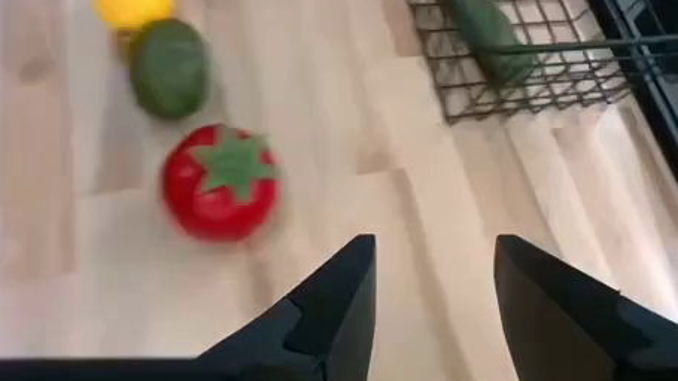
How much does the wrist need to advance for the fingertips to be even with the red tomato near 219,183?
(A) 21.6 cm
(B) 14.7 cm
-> B
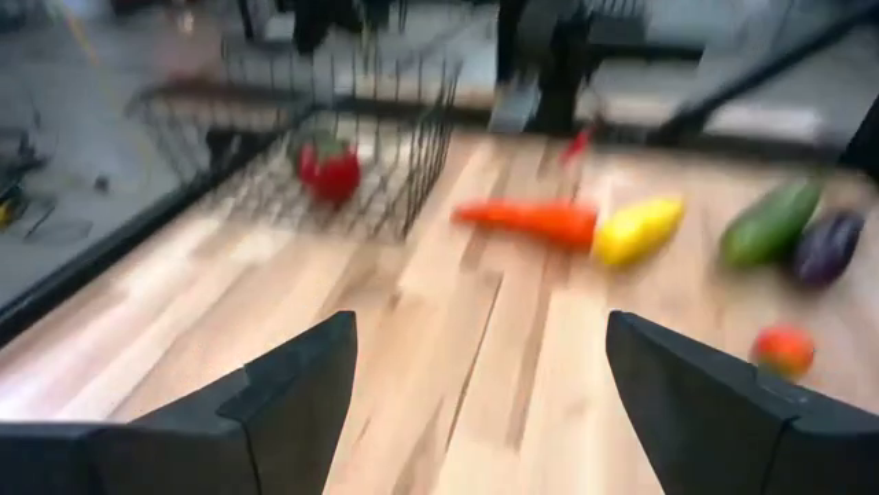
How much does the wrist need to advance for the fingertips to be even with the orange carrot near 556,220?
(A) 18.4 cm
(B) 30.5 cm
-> B
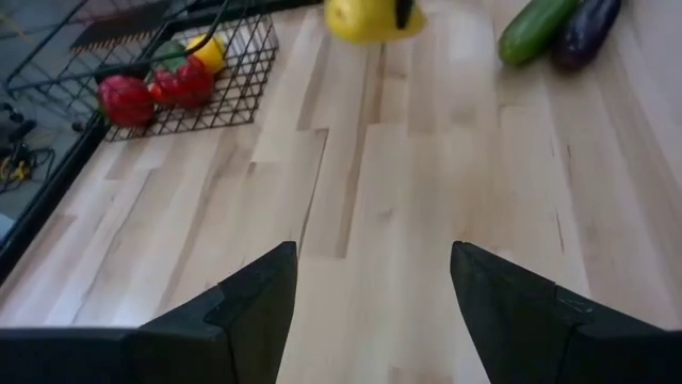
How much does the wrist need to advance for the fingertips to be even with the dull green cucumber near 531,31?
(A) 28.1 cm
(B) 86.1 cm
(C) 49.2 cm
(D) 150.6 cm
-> A
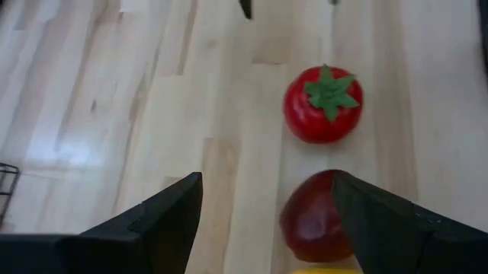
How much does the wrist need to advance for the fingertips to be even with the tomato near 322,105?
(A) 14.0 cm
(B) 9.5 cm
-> B
